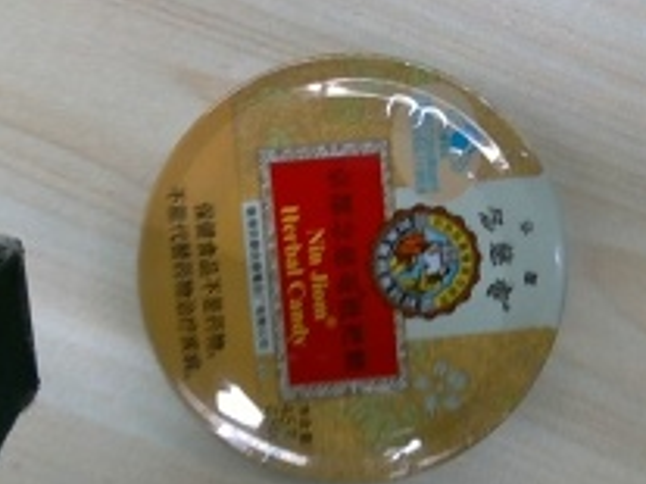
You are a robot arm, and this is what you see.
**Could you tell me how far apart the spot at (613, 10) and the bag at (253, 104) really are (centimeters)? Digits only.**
Not in this picture

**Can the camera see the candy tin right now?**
Yes

